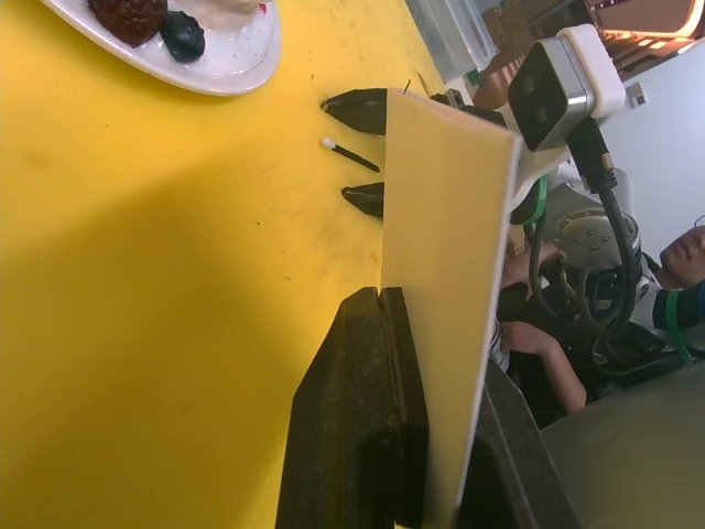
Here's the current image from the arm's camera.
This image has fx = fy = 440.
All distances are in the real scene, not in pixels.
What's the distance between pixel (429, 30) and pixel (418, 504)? 54.0 centimetres
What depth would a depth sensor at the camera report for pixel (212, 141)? 14.2 centimetres
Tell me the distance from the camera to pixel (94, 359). 9.2 centimetres
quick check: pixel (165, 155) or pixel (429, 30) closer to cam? Pixel (165, 155)
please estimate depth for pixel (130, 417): 9.4 centimetres
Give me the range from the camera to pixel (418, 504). 6.1 centimetres
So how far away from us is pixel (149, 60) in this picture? 11.7 centimetres
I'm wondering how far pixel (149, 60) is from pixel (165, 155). 2.6 centimetres
